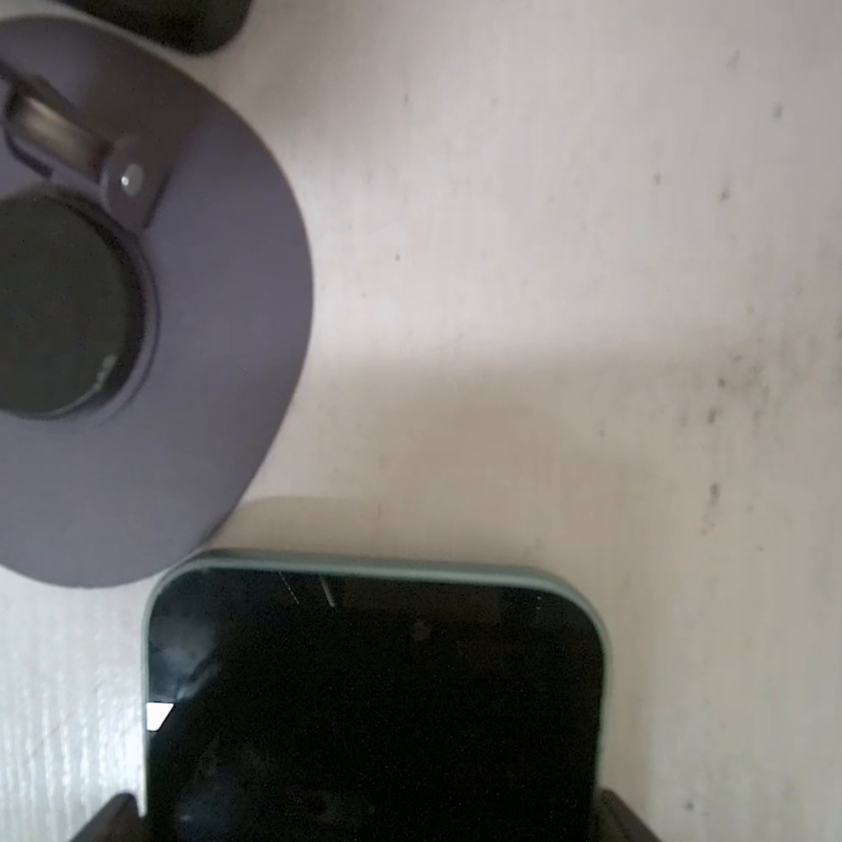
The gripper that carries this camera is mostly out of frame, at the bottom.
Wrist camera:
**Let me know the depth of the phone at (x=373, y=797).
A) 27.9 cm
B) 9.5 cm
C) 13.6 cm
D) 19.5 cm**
B) 9.5 cm

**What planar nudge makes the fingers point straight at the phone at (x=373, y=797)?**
0.2 cm right, 0.4 cm up

